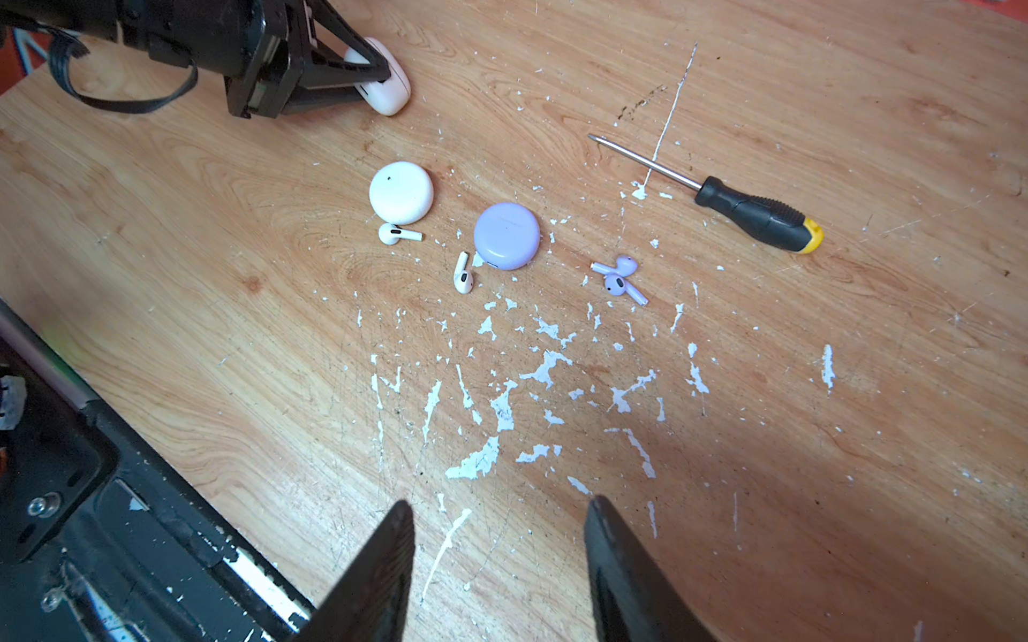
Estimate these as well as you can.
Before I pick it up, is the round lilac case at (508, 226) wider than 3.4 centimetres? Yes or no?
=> yes
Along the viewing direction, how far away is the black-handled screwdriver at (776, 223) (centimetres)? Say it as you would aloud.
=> twenty-six centimetres
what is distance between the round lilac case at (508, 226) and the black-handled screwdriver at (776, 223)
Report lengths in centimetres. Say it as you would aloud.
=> nineteen centimetres
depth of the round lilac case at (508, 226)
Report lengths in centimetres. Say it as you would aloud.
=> twenty-six centimetres
